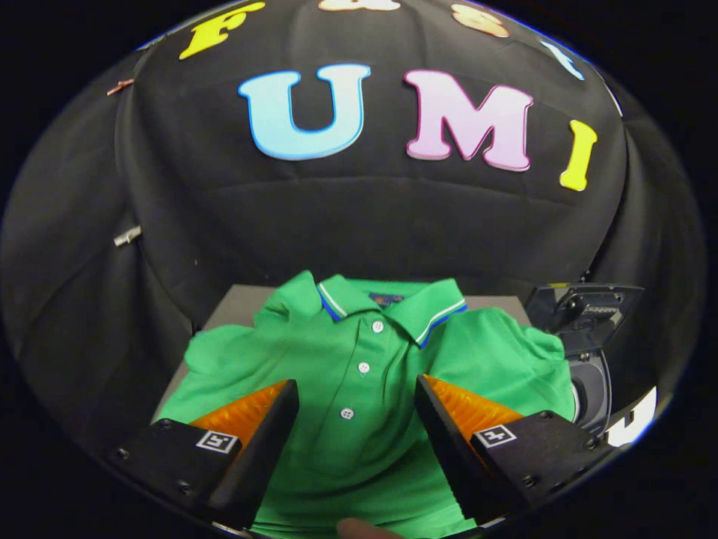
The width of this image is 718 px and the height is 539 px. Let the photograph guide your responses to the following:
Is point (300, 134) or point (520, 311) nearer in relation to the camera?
point (520, 311)

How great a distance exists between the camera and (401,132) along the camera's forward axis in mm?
524

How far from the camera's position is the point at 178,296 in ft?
2.572

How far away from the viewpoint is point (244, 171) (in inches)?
23.05

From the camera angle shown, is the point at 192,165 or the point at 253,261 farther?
the point at 253,261

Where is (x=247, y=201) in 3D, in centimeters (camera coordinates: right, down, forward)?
(-33.4, -23.5, 64.6)

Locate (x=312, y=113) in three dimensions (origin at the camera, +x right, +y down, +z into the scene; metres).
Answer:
(-0.120, -0.468, 0.490)

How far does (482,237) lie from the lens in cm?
69.6

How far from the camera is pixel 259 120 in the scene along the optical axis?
49.0 cm

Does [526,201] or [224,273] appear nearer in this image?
[526,201]

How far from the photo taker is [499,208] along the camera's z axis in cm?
63.2

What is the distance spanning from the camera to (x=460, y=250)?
72.9 cm

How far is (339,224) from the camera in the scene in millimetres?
694

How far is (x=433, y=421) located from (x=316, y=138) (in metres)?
0.671

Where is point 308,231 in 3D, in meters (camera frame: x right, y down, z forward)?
(-0.152, -0.131, 0.709)

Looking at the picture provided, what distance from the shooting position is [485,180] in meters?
0.587

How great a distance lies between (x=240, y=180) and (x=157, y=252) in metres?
0.478

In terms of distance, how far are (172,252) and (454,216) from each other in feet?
3.288

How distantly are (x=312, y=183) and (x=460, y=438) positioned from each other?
67.5 cm

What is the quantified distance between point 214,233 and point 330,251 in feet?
1.363

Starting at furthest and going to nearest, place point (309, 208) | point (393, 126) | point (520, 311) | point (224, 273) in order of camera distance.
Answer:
point (224, 273) > point (309, 208) > point (393, 126) > point (520, 311)

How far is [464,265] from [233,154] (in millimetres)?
831

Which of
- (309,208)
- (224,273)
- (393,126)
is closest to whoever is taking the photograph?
(393,126)
